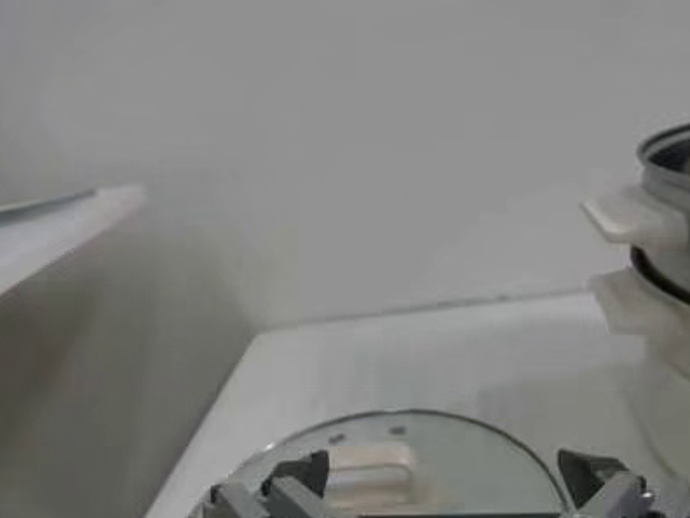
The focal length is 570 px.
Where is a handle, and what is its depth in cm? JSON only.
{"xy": [636, 222], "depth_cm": 33.3}
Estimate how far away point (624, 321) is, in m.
0.361
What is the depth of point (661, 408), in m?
0.400
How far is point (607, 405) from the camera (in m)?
0.502
